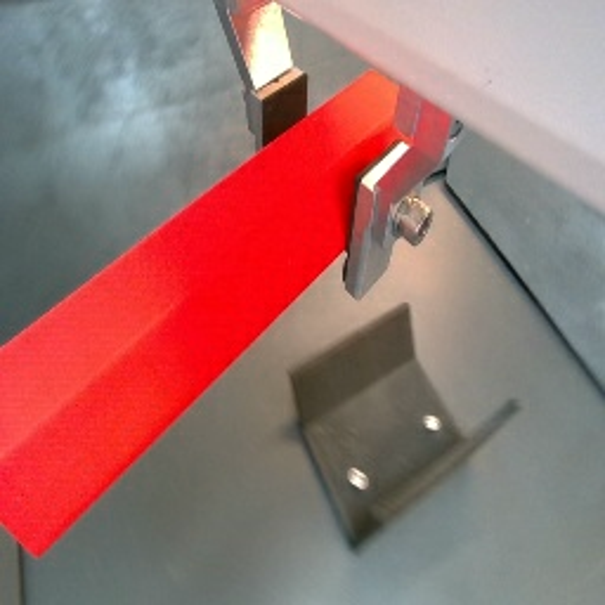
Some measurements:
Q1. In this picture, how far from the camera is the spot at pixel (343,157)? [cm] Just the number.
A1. 11.9

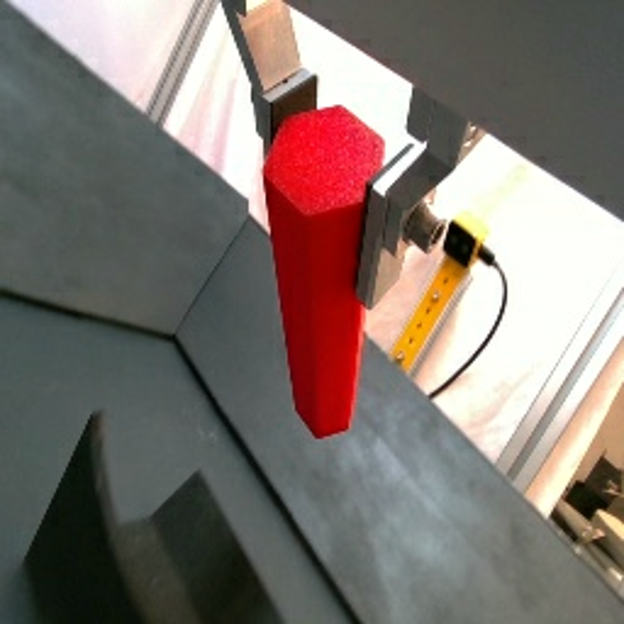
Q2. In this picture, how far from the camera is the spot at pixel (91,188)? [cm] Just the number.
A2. 40.5

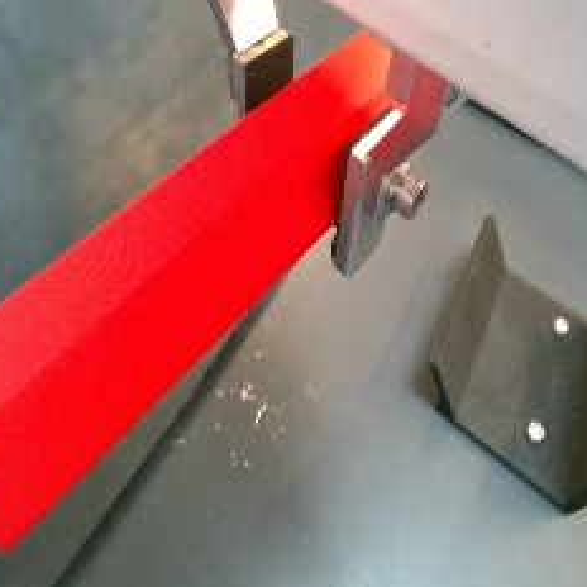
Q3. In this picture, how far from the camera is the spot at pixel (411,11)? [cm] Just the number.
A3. 7.3

